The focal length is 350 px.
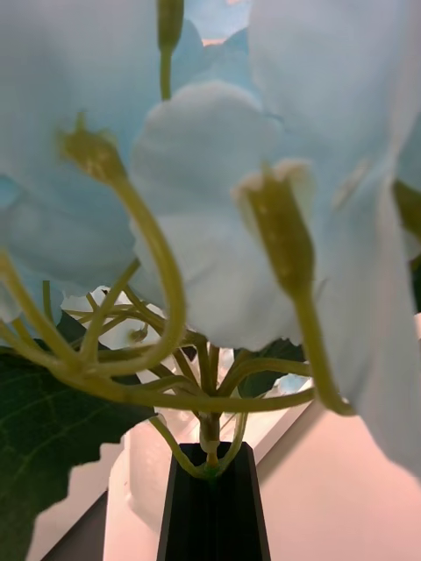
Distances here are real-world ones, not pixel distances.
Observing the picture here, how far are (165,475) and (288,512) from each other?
0.801ft

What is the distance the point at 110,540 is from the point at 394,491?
1.861ft

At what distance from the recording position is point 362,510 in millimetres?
356

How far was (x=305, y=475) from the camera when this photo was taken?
0.437m

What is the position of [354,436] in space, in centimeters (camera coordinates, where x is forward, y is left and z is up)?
(42.3, -18.4, -19.2)

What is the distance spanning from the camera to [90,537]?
7.362ft

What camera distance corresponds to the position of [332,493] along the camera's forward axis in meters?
0.393

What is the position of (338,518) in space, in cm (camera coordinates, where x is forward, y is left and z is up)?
(36.9, -14.3, -25.6)

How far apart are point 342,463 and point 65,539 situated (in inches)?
114.06

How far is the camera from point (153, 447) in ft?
2.141

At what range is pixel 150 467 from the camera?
57.7 cm

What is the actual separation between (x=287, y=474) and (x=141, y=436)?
30.4cm

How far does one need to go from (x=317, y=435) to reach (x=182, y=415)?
341 millimetres

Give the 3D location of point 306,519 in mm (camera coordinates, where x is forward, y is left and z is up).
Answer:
(395, -116, -276)

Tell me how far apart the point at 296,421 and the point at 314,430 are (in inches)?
1.69

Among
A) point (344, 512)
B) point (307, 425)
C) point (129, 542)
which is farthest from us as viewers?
point (129, 542)

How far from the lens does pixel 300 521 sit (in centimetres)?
39.9

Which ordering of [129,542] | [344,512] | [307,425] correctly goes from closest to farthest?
1. [344,512]
2. [307,425]
3. [129,542]

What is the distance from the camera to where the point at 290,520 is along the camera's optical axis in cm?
40.8

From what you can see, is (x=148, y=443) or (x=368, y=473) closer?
(x=368, y=473)

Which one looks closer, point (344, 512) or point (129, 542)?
point (344, 512)

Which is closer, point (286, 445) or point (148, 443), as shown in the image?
point (286, 445)

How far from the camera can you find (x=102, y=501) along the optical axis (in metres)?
2.465
